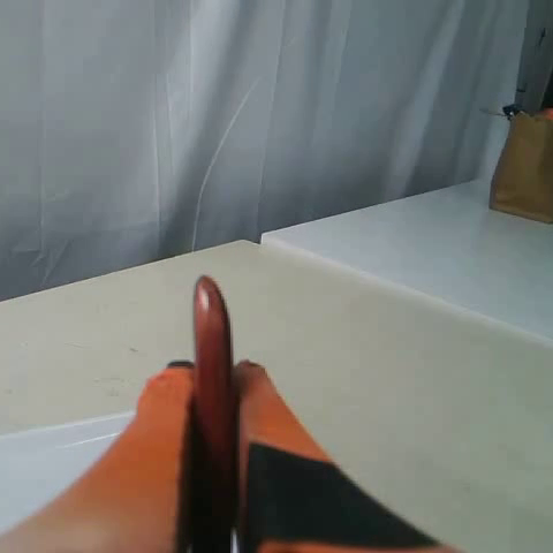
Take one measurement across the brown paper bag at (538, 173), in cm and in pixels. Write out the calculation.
True span ~ 23.1 cm
Endpoints: (528, 216), (552, 119)
Span in the image = sqrt((552 - 528)**2 + (216 - 119)**2) = 100 px
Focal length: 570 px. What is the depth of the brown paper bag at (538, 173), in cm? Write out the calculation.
Depth = focal length * true span / span in the image = 570 * 23.1 / 100 = 131.7 cm
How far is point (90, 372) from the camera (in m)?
0.54
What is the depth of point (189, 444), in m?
0.09
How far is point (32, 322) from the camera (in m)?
0.62
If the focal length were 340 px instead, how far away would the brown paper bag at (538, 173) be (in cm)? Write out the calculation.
Depth = focal length * true span / span in the image = 340 * 23.1 / 100 = 78.5 cm
